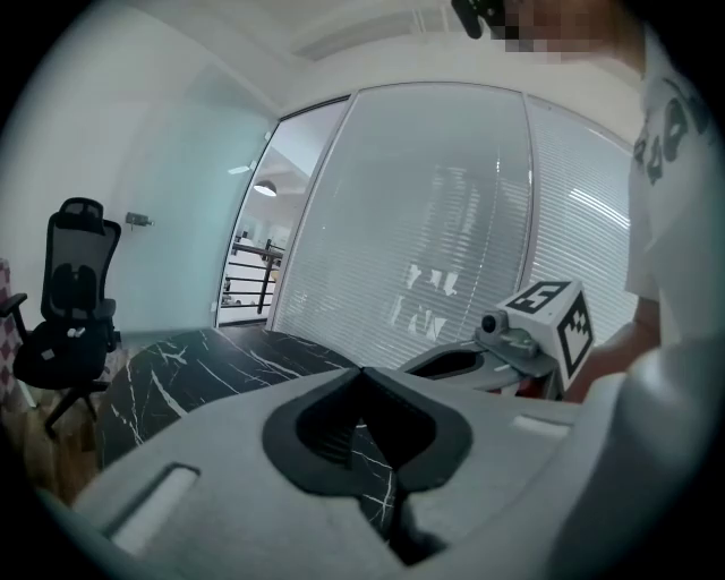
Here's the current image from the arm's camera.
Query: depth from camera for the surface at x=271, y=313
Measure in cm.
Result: 99.6
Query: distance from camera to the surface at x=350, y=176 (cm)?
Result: 84.3
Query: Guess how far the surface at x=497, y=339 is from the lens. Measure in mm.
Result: 128
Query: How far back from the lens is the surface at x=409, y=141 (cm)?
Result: 71.5
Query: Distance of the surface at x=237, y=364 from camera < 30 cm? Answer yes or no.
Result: No
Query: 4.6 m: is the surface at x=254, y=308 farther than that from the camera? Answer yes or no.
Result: No
